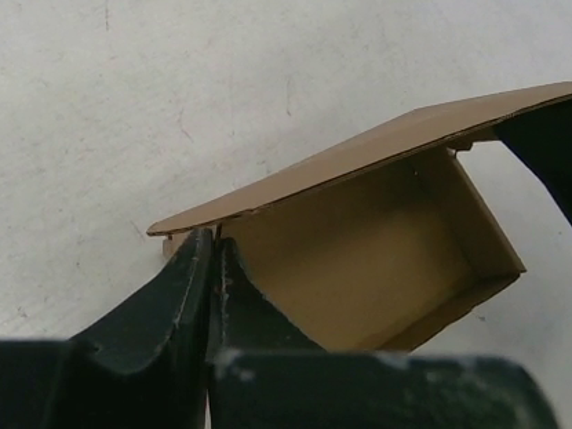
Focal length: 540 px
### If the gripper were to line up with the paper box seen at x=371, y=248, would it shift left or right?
Right for the paper box seen at x=371, y=248.

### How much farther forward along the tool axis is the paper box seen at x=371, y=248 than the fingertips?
Approximately 6.4 cm.

